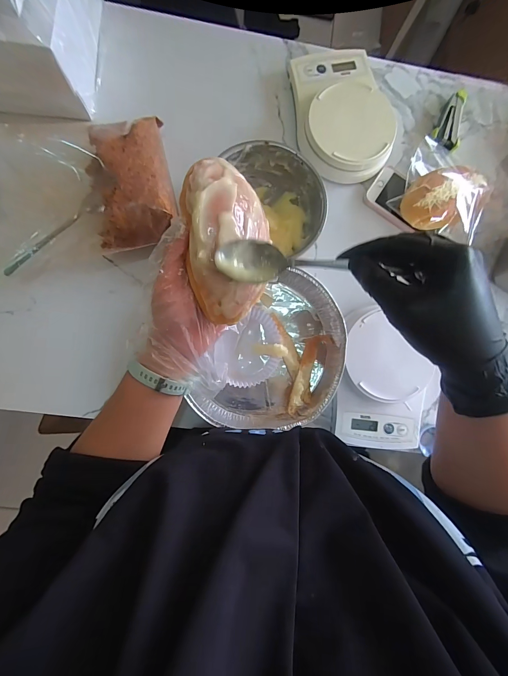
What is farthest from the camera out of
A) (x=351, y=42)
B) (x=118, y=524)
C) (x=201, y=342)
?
(x=351, y=42)

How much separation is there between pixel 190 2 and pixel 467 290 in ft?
3.686

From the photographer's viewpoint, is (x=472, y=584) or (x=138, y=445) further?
(x=138, y=445)

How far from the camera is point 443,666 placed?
12.0 centimetres

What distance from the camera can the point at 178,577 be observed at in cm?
13.7

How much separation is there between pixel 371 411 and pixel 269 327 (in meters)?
0.180

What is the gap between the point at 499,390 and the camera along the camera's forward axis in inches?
7.88

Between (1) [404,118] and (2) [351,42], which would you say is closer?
(1) [404,118]

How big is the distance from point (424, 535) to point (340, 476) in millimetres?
50

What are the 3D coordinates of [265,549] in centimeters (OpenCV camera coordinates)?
(0.6, 10.7, 15.6)

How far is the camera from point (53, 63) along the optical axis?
339 millimetres

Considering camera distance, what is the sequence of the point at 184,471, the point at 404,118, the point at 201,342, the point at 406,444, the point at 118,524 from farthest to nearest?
the point at 404,118
the point at 406,444
the point at 201,342
the point at 184,471
the point at 118,524

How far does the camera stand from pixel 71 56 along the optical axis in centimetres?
36.5

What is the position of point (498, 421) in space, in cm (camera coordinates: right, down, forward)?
(18.8, 6.4, 23.7)

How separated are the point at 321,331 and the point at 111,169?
13.18 inches

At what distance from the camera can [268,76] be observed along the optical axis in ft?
1.516

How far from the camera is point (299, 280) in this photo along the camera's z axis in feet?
1.387

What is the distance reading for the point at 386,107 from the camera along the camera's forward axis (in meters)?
0.436

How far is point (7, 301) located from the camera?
0.410 m

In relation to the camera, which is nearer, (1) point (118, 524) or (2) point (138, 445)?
(1) point (118, 524)

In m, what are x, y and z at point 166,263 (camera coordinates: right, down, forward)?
(-0.072, -0.062, 0.256)

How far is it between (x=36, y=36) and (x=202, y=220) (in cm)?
29.4

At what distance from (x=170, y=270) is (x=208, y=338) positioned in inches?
2.75
